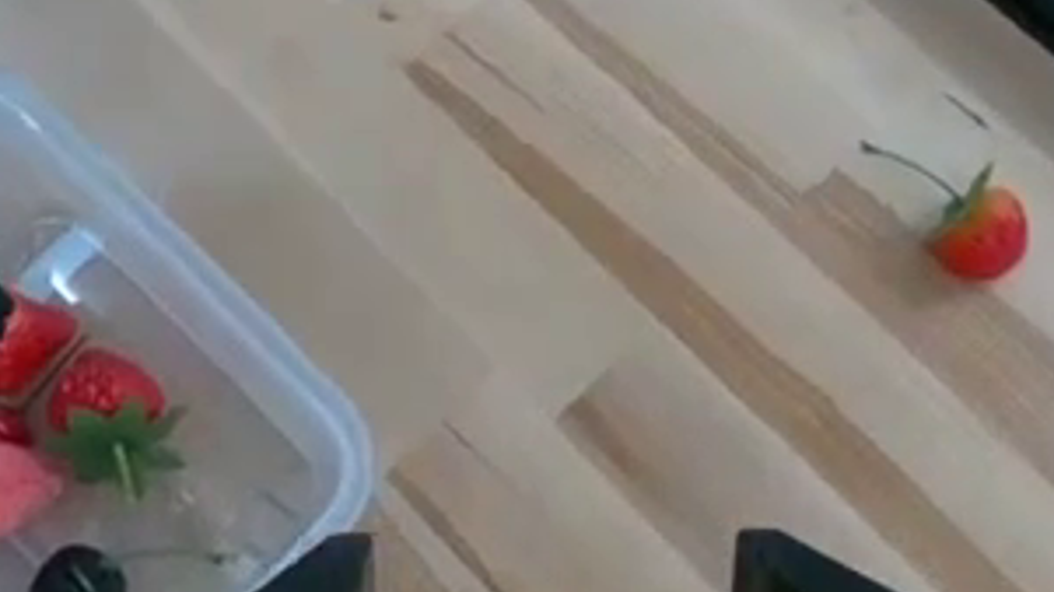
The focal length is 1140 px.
**Question:** What width must the gripper clear to close on the strawberry seen at column 106, row 411?
**Answer:** 3.9 centimetres

**Question:** What is the depth value of the container seen at column 5, row 173?
**Answer:** 36.2 centimetres

**Question:** Depth estimate for the strawberry seen at column 106, row 411, please.
**Answer:** 31.9 centimetres

